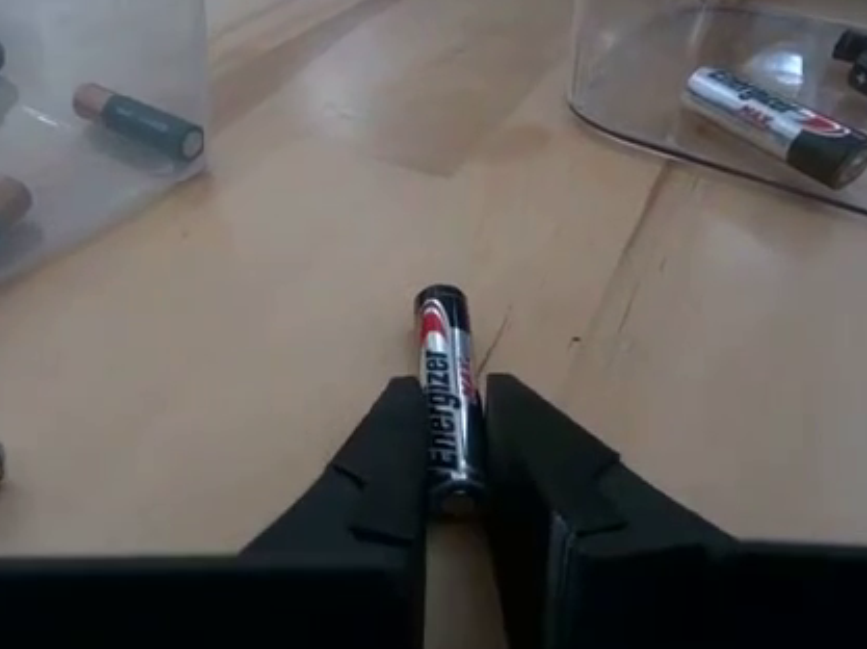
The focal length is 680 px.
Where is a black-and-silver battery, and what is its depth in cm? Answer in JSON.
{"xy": [824, 150], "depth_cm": 16.5}
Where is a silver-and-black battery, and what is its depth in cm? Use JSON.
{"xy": [441, 300], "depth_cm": 12.7}
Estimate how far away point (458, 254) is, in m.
0.152
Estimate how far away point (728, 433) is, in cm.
11.6
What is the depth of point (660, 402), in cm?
12.1
